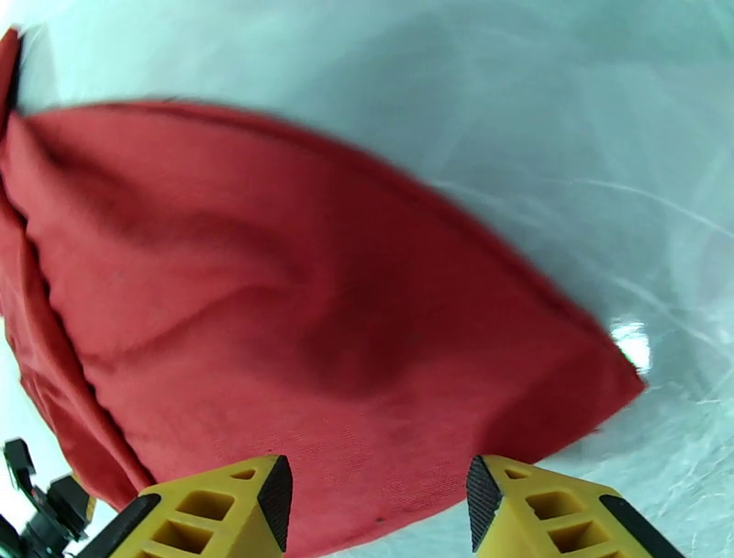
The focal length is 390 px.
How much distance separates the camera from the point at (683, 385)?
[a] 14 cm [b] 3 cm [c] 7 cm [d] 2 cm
[c]

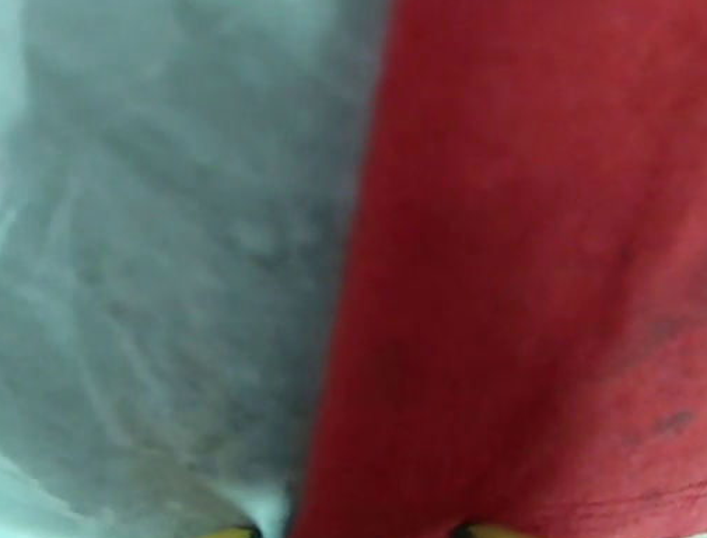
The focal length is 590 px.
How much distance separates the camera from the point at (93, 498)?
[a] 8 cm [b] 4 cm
[a]

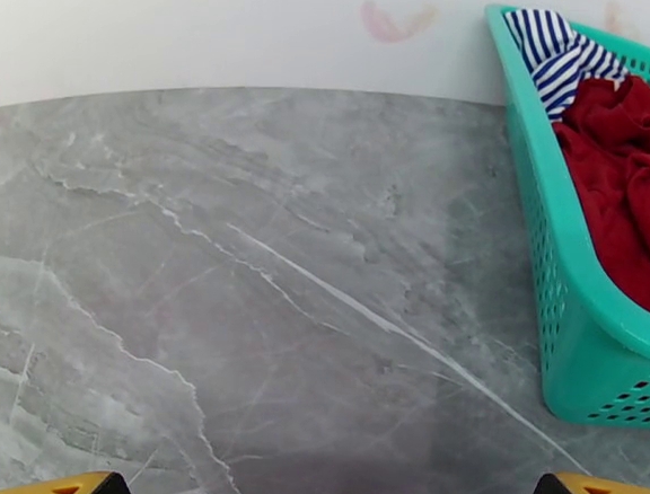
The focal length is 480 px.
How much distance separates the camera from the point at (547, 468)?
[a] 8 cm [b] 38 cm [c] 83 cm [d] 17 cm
[d]

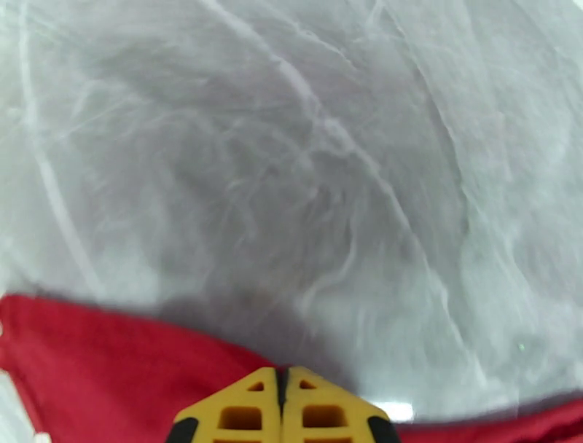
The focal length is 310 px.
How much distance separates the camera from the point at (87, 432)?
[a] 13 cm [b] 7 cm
[a]

